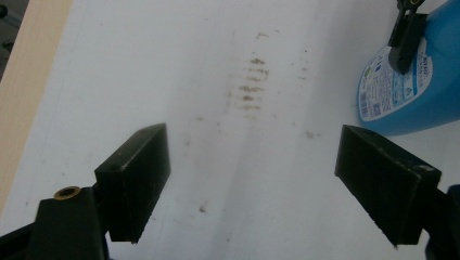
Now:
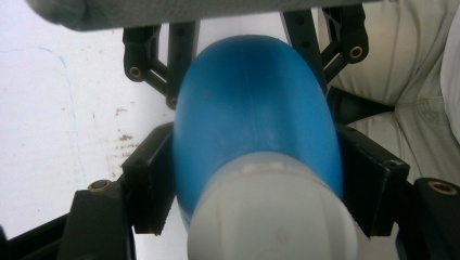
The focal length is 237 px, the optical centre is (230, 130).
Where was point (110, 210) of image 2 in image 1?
on the gripper
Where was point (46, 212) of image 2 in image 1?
[143, 112]
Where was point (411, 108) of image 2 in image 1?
out of view
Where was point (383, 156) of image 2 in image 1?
on the gripper
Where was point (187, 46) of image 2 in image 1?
moved
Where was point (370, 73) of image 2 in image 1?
out of view
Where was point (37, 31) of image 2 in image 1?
out of view
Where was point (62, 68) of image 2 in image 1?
out of view
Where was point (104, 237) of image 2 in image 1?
on the gripper
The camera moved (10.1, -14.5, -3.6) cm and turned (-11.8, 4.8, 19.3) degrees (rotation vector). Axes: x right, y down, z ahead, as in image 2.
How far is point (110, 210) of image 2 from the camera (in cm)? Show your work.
In image 1: it moves with the camera, so can't triangulate
Depth ≈ 6.0 cm
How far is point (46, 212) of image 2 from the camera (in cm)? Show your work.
In image 1: (143, 112)
Lens distortion: small
With the camera's turn undone = (143, 112) rotated by (11.8, -4.8, -19.3) degrees = (108, 97)
Parallax in y = 97 − 212 = -115 px
Pixels from centre = 97 − 130 = -33 px
Depth = (focal length × move down − pixels from centre × move ahead) / parallax = (237 × (-14.5) − (-33) × (-3.6)) / (-115) = (-3436.5 − 118.8) / (-115) = -3555.3 / (-115) = 30.9 cm
